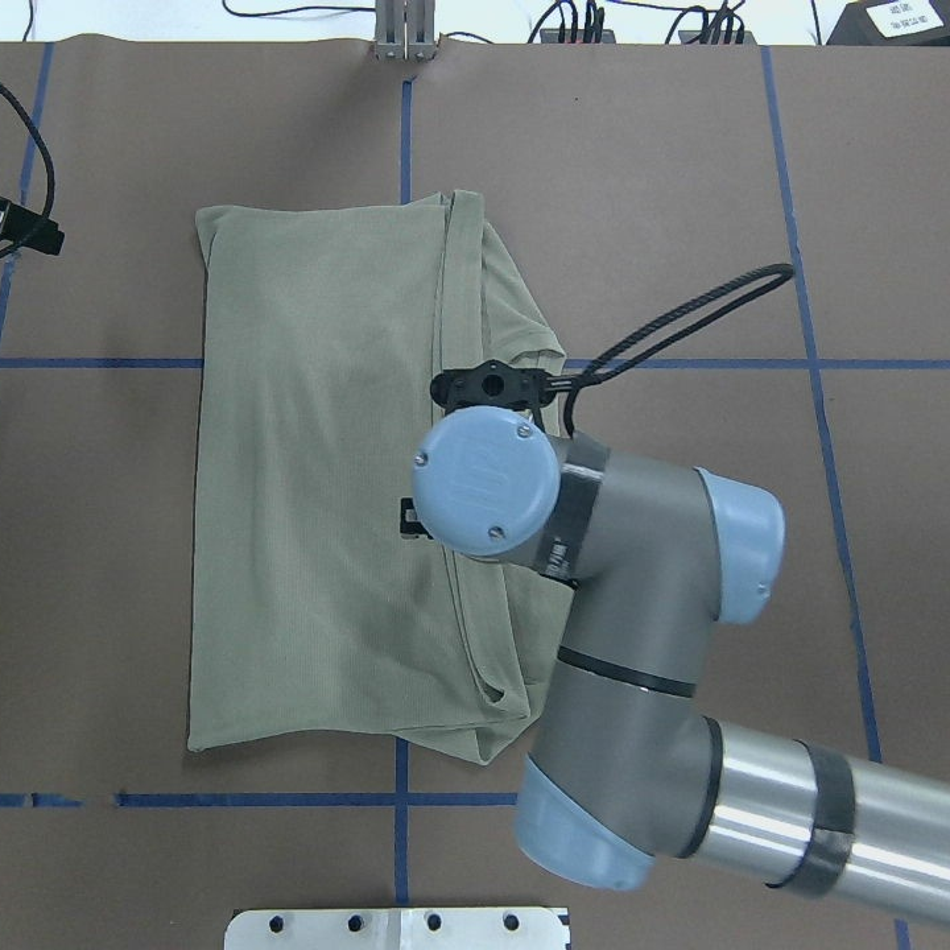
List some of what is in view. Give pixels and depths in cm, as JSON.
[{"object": "aluminium clamp post", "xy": [404, 28], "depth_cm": 99.0}]
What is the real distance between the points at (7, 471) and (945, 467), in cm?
87.4
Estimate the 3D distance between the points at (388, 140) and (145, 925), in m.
0.781
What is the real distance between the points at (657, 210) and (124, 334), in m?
0.562
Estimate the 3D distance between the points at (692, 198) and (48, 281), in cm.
67.0
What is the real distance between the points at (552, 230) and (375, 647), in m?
0.466
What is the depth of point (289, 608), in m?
0.784
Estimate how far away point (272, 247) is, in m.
0.922
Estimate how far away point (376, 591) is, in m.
0.807
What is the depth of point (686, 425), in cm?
88.2
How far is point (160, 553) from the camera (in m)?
0.827
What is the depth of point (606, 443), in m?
0.869
